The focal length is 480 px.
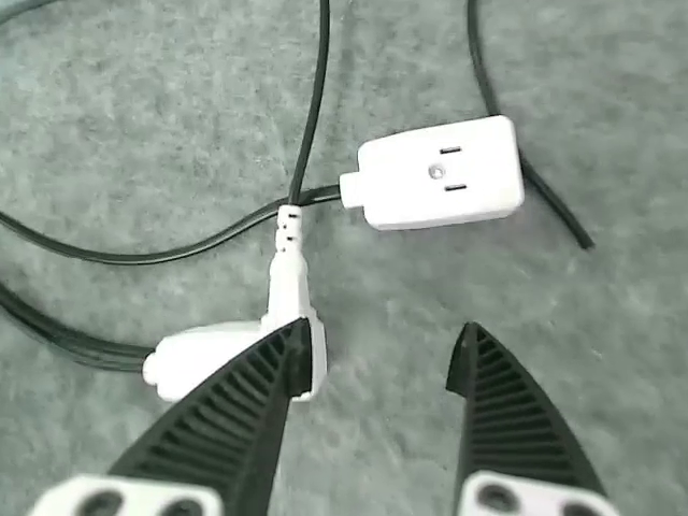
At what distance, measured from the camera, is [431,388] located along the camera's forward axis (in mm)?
167

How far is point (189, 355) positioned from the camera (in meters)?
0.15

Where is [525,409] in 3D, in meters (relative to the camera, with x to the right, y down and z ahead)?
(0.033, 0.030, 0.095)

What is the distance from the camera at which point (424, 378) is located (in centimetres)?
16.8

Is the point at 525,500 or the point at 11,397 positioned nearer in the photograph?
the point at 525,500

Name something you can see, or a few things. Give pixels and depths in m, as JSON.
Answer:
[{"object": "face-up white socket block", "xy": [440, 171], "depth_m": 0.156}]

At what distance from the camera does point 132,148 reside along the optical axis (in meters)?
0.19

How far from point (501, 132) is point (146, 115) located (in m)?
0.13

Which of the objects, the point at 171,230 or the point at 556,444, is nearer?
the point at 556,444

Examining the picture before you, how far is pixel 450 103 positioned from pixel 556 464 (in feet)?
0.44

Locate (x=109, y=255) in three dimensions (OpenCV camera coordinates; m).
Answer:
(-0.090, -0.001, 0.179)

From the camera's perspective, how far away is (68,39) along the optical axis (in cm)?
19.6

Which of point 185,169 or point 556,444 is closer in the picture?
point 556,444

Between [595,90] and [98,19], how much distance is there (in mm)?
194

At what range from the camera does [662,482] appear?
15.7cm

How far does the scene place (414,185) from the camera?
15.5 centimetres

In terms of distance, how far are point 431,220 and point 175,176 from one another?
0.324ft

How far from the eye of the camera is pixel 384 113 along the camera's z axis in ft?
0.59
